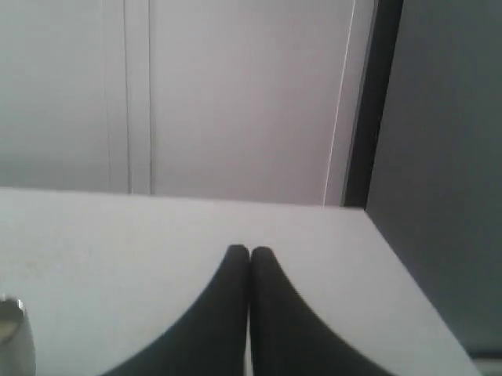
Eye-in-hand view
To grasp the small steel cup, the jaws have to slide left.
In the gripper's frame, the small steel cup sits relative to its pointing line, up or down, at 172 millimetres down.
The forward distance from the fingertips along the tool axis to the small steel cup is 159 millimetres.
